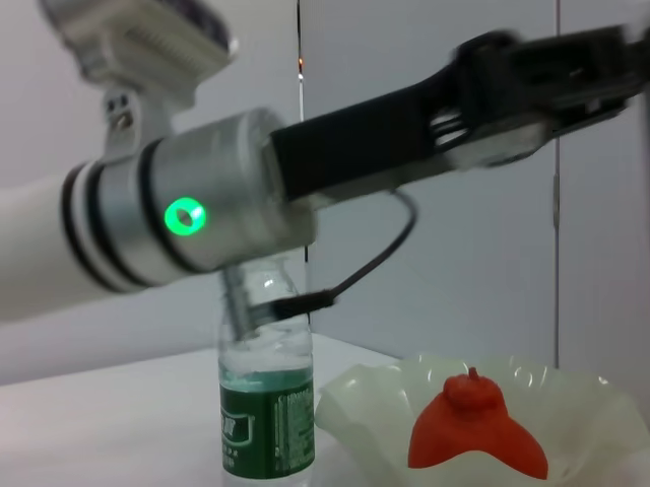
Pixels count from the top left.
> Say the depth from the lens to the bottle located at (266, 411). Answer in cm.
36.7 centimeters
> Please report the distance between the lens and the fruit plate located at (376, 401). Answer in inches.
18.9 inches
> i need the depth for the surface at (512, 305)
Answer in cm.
59.0 centimeters
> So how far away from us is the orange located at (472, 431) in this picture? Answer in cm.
38.4 centimeters
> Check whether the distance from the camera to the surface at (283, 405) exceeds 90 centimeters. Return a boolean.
false
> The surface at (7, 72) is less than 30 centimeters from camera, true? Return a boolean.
false
